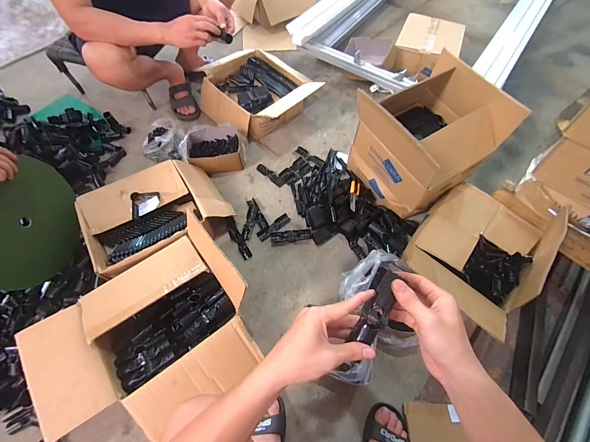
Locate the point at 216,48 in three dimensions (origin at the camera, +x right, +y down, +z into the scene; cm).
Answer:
(-41.7, -91.8, 152.8)

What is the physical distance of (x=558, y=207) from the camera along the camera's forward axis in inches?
30.19

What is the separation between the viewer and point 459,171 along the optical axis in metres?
0.82

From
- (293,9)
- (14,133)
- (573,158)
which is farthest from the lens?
(293,9)

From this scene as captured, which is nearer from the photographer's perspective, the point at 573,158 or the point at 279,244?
the point at 573,158

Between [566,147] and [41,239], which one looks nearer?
[566,147]

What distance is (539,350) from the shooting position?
0.80 metres

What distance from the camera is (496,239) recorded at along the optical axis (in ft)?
2.77

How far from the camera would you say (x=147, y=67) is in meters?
1.02

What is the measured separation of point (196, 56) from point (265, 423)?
1421 millimetres

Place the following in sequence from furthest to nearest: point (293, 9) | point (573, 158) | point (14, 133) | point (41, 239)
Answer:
point (293, 9) > point (14, 133) > point (41, 239) > point (573, 158)

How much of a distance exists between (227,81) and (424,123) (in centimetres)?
82.2

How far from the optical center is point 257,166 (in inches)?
44.07

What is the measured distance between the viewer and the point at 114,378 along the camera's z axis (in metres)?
0.68

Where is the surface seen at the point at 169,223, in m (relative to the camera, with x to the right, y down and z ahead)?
(-0.402, 0.006, 0.920)

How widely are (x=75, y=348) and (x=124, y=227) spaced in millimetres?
360

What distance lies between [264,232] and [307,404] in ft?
1.69

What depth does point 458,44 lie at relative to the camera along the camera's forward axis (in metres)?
1.30

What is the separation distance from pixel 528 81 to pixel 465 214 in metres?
1.11

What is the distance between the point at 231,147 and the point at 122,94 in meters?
0.68

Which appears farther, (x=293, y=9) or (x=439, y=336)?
(x=293, y=9)

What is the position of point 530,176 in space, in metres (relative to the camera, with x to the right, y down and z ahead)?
(0.668, -0.125, 0.813)

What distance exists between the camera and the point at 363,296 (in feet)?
1.28
